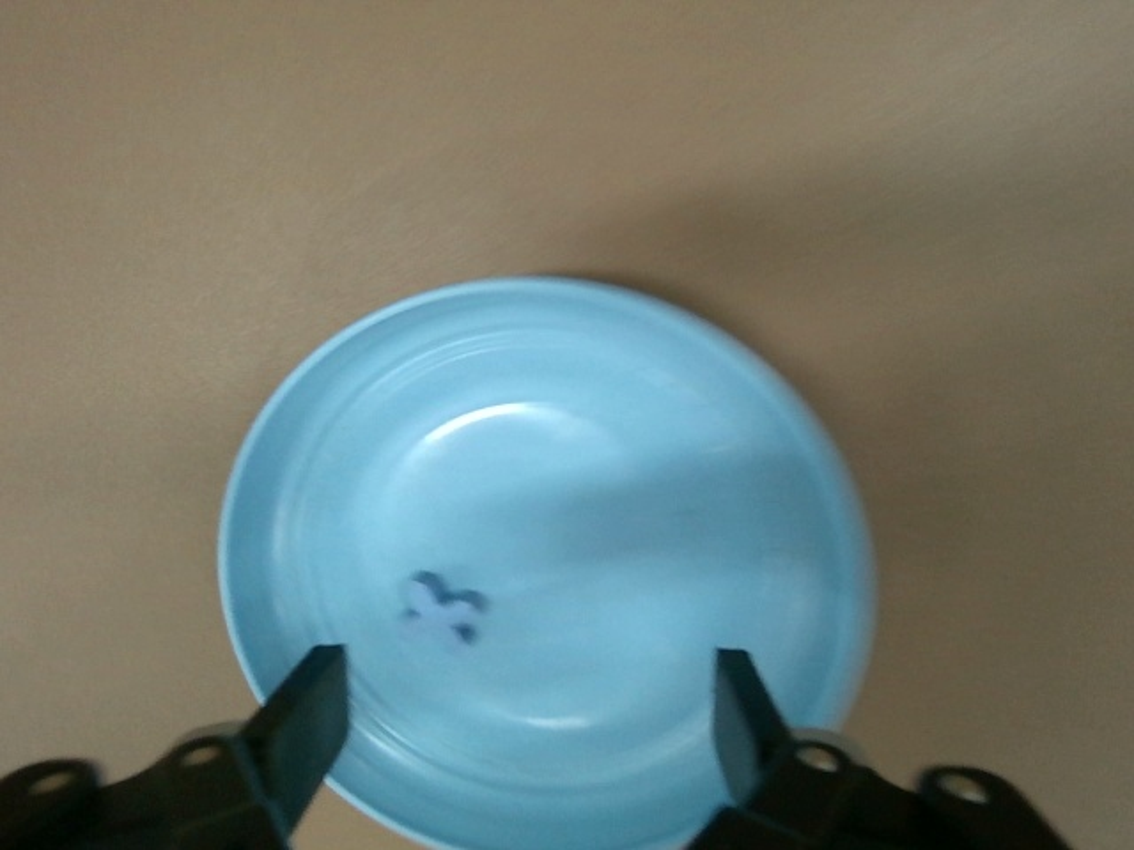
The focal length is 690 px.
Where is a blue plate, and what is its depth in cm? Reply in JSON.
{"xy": [585, 461], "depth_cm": 22.0}
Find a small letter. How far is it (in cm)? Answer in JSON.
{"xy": [442, 610], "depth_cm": 23.0}
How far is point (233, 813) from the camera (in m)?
0.087
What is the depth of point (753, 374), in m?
0.186
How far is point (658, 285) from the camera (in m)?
0.210
